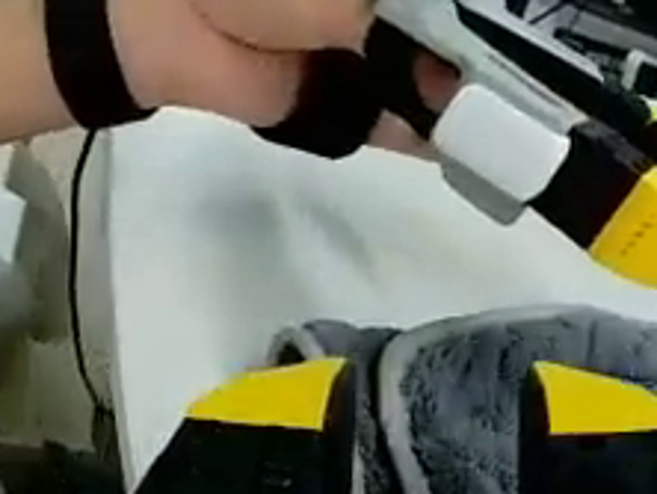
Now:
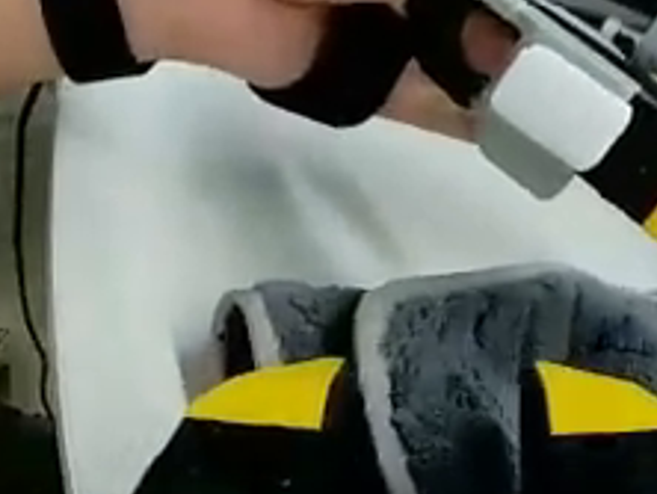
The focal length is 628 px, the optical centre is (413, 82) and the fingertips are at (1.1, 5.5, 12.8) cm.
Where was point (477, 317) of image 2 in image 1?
[501, 353]
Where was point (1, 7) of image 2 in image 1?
[14, 64]
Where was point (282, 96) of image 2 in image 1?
[276, 134]
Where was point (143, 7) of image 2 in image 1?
[139, 60]
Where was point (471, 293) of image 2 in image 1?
[496, 331]
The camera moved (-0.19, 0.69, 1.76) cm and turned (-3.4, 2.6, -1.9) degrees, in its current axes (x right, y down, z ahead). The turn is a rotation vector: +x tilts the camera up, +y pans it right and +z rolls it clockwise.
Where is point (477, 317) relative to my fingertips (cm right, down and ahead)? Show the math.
Same point in image 1: (501, 353)
Lens distortion: too large to triangulate
Estimated depth ~ 16.0 cm
Right of the camera ~ 1.7 cm
Down from the camera ~ 6.4 cm
Offset = (right, down, depth) - fingertips = (1.7, 6.4, 16.0) - (1.1, 5.5, 12.8) = (0.6, 0.9, 3.2) cm
Is that point where the fingertips would close? no
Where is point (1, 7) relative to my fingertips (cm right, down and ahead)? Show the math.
Same point in image 1: (14, 64)
Lens distortion: too large to triangulate
Estimated depth ~ 15.5 cm
Right of the camera ~ -12.1 cm
Down from the camera ~ -2.2 cm
Offset = (right, down, depth) - fingertips = (-12.1, -2.2, 15.5) - (1.1, 5.5, 12.8) = (-13.2, -7.7, 2.7) cm
Is that point where the fingertips would close? no
